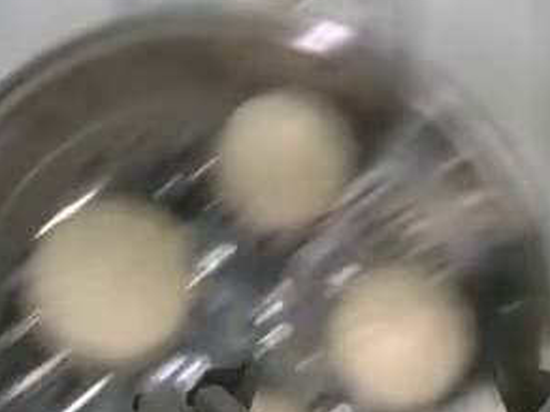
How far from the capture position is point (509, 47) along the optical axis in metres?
0.614

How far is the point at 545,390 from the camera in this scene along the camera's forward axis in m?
0.182

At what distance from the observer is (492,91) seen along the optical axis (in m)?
0.591

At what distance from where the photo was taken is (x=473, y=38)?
60.9cm

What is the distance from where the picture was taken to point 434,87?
57.9 centimetres

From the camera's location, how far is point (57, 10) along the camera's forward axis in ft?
1.779

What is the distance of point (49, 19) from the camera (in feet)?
1.767

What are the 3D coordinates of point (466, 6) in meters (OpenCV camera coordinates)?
(0.197, -0.205, 0.621)

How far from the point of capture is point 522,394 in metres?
0.189

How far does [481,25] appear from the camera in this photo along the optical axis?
61.8 centimetres
